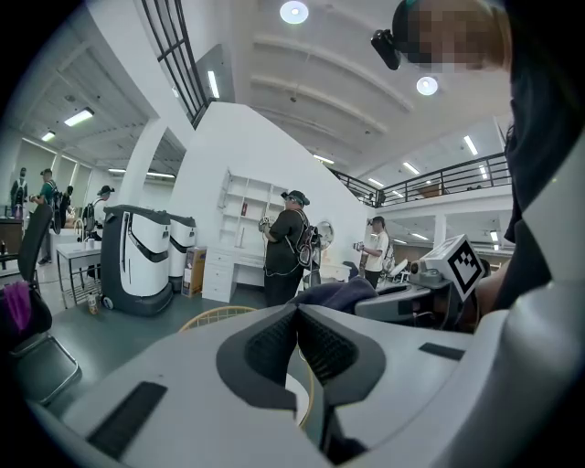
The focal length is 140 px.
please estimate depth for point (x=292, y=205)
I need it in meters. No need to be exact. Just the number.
1.5
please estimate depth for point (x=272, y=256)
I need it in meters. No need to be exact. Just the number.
1.3
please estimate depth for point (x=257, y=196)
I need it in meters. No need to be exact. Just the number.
2.2
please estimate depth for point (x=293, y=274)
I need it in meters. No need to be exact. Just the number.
1.3
